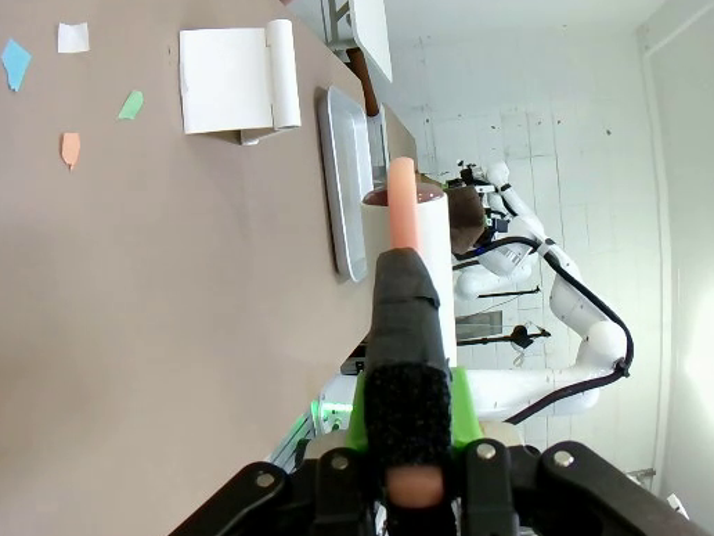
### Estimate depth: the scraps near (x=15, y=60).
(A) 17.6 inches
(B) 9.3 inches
B

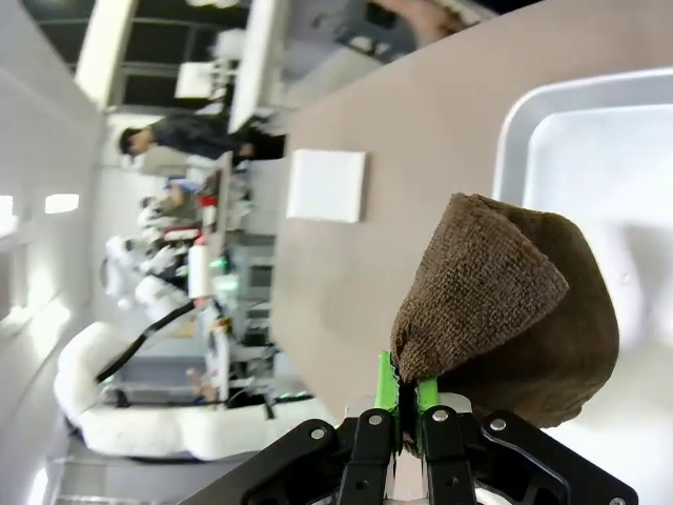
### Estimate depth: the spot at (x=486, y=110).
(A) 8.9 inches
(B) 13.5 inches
B

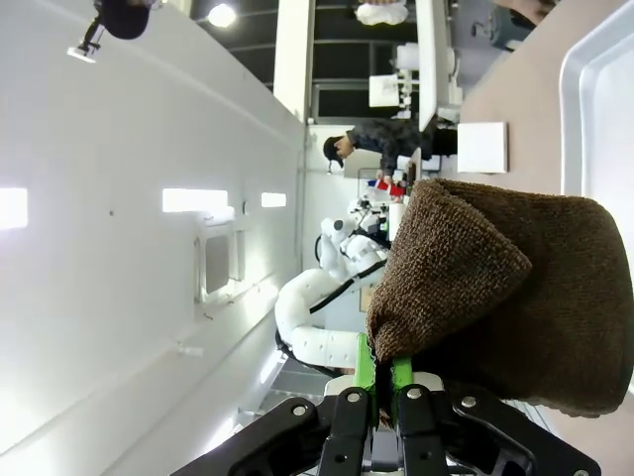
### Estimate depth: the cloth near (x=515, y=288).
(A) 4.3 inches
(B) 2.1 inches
A

